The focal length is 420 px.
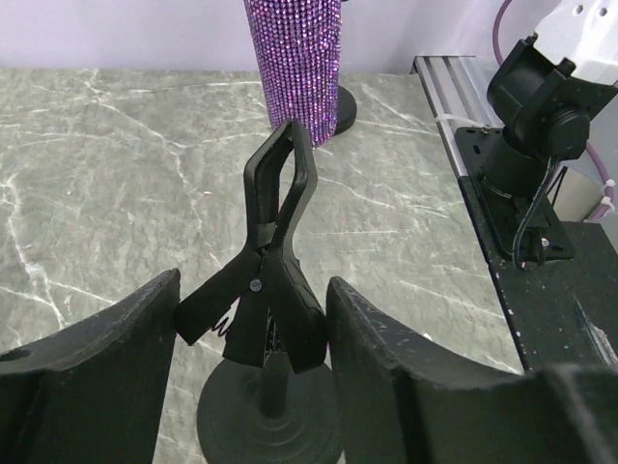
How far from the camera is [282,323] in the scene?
0.13 m

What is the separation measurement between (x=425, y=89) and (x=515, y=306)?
355 millimetres

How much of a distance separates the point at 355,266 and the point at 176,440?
21.3 centimetres

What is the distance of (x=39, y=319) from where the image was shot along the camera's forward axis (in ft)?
1.11

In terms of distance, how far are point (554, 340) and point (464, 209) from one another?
6.08 inches

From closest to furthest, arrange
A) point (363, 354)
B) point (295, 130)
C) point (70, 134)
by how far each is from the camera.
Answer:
point (363, 354), point (295, 130), point (70, 134)

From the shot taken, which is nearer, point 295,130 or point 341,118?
point 295,130

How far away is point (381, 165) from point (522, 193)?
0.15 metres

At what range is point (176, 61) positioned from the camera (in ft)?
2.10

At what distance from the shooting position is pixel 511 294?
390 mm

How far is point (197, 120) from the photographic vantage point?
0.54m

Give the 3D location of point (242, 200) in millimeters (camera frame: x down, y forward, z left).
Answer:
(-34, 445, 72)

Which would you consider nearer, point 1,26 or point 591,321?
point 591,321

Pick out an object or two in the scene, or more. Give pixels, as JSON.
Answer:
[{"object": "clip stand", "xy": [285, 179]}]

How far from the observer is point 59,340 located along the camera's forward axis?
0.08 metres

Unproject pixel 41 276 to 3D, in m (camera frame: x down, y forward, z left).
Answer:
(0.042, 0.366, 0.250)

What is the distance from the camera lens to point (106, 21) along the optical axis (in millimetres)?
591

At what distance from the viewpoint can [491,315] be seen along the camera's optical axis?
0.38 meters
